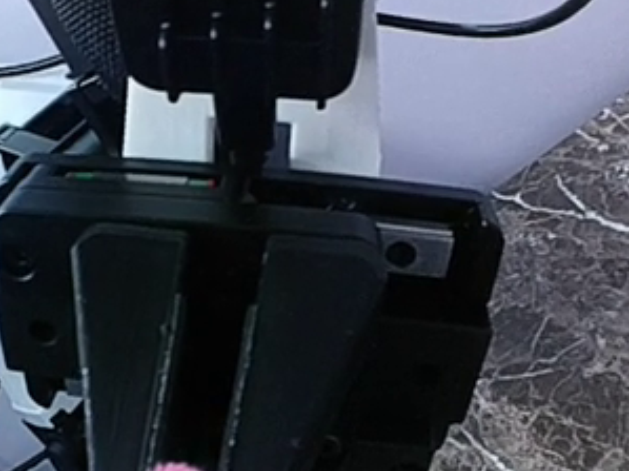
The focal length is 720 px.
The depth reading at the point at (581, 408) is 44.0 cm.
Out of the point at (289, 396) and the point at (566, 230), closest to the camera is the point at (289, 396).
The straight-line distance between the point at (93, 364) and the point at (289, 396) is 3.0 cm.
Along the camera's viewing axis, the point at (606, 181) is 63.2 cm out.
